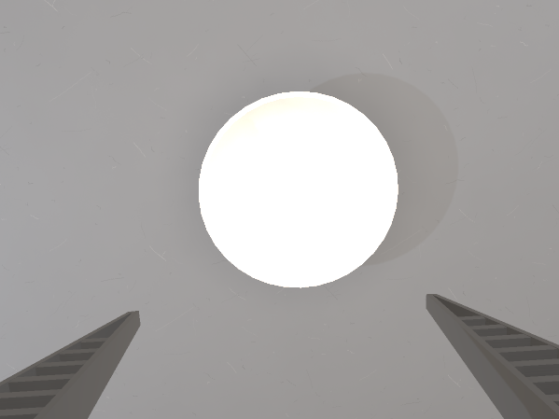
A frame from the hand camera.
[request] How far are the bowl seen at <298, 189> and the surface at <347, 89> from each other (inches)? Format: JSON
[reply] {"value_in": 2.7}
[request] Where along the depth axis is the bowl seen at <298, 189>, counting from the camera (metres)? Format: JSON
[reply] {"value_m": 0.244}
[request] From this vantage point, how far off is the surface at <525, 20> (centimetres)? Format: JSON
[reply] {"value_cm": 22.6}
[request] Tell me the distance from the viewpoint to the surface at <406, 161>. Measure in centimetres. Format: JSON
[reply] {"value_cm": 24.5}
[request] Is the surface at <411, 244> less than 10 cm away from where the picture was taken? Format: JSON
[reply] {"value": false}
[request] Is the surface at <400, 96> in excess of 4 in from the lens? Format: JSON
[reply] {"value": true}
